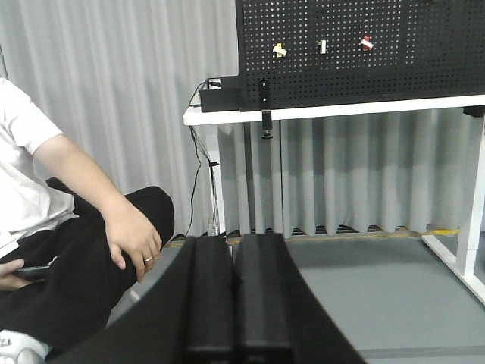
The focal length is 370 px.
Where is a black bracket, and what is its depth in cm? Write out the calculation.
Position in the image: (265, 106)
Opposite edges: (263, 79), (267, 138)
Size in pixels = sqrt((267 - 263)**2 + (138 - 79)**2) = 59 px
Physical size ~ 17.6 cm
Distance from the camera = focal length * physical size / size in pixels = 370 * 17.6 / 59 = 110.4 cm
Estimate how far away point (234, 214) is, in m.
2.050
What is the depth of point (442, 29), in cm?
107.8
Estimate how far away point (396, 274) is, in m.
1.707
